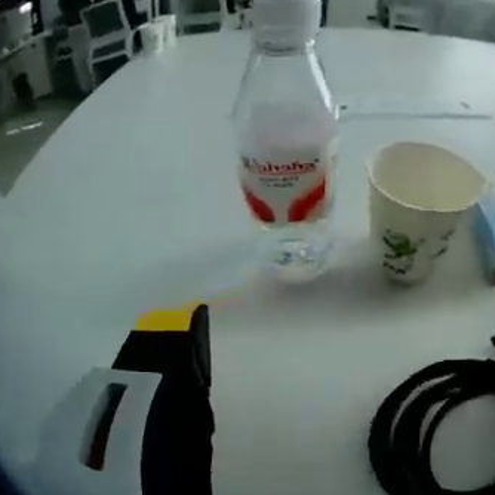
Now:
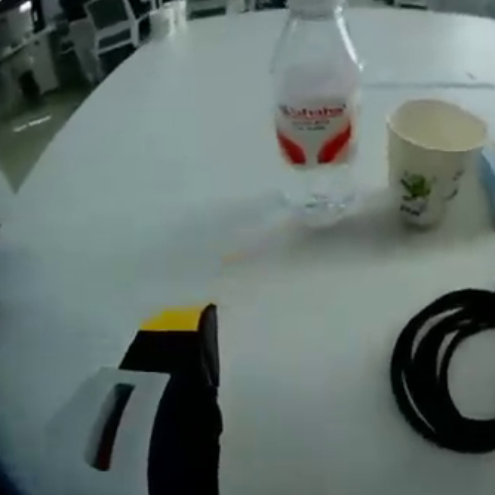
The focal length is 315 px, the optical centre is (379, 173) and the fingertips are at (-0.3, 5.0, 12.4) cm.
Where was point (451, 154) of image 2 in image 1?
[439, 214]
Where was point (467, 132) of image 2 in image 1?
[459, 185]
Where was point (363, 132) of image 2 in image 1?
[341, 184]
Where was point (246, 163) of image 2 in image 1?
[222, 204]
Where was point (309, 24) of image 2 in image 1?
[274, 60]
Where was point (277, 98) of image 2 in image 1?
[240, 147]
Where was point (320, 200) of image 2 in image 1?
[296, 255]
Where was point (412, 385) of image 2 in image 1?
[390, 459]
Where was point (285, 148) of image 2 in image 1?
[252, 205]
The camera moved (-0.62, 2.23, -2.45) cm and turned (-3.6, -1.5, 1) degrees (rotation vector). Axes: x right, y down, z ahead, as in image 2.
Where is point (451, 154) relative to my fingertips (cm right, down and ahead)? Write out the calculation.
Same point in image 1: (439, 214)
Lens distortion: small
Corrected for the turn = (439, 214) rotated by (3.6, 1.5, -1) degrees = (448, 193)
Disparity in y = 193 - 154 = 39 px
Pixels from centre = 193 - 173 = 20 px
Depth = (focal length * move down - pixels from centre * move ahead) / disparity = (315 * 2.23 - 20 * (-2.45)) / 39 = (702.45 - (-49)) / 39 = 751.45 / 39 = 19.3 cm
Right of the camera = (x - centre x) * depth / focal length = (451 - 379) * 19.3 / 315 = 4.4 cm
Down from the camera = (y - centre y) * depth / focal length = (154 - 173) * 19.3 / 315 = -1.2 cm
From the fingertips = (right, down, depth) - fingertips = (4.4, -1.2, 19.3) - (-0.3, 5.0, 12.4) = (4.7, -6.2, 6.9) cm
Between the fingers? no
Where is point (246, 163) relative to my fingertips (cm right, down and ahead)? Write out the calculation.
Same point in image 1: (222, 204)
Lens distortion: too large to triangulate
Depth by eye: about 28.7 cm
Right of the camera: about -12.9 cm
Down from the camera: about -1.0 cm
From the fingertips = (right, down, depth) - fingertips = (-12.9, -1.0, 28.7) - (-0.3, 5.0, 12.4) = (-12.6, -6.0, 16.3) cm
Between the fingers? no
